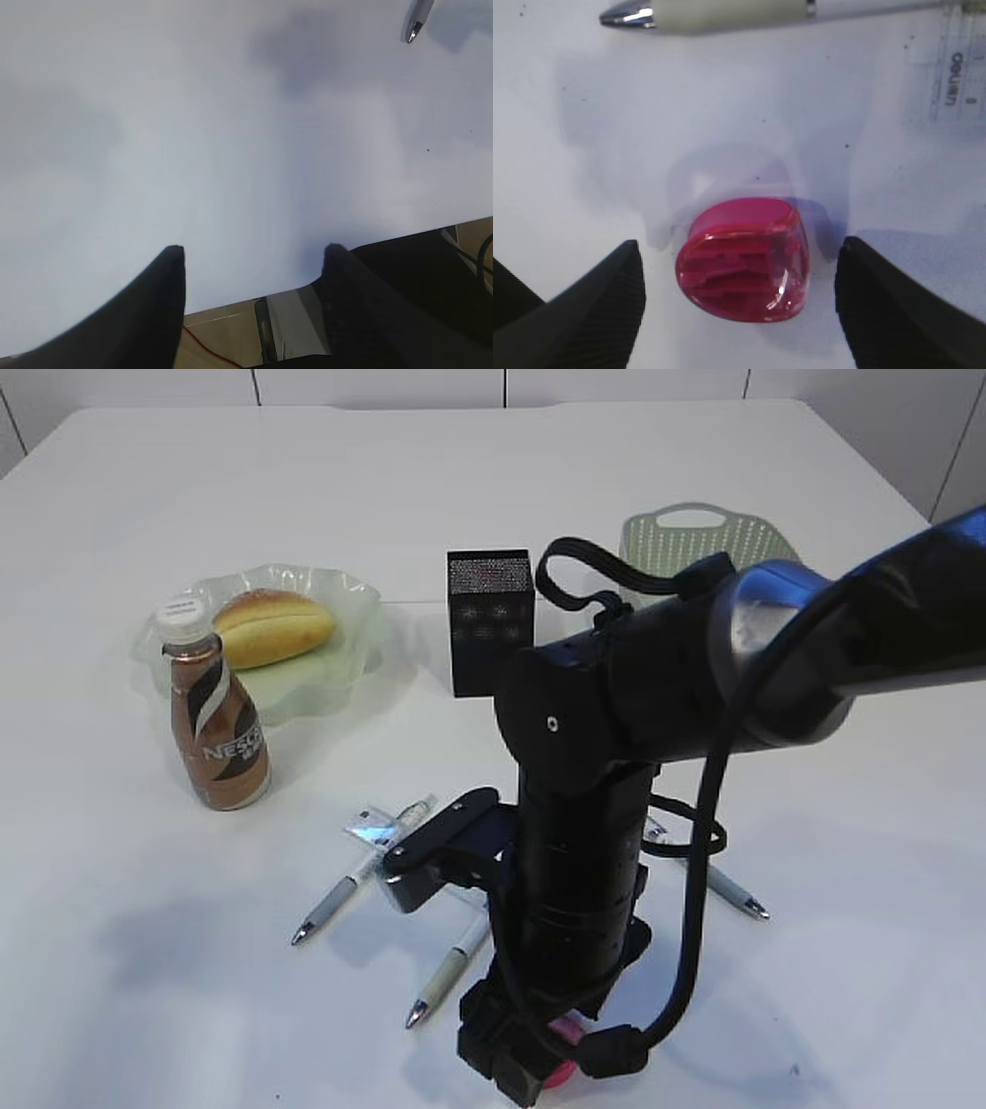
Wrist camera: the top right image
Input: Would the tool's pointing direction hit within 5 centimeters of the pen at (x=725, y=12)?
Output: No.
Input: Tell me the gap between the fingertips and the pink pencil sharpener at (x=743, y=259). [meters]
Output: 0.009 meters.
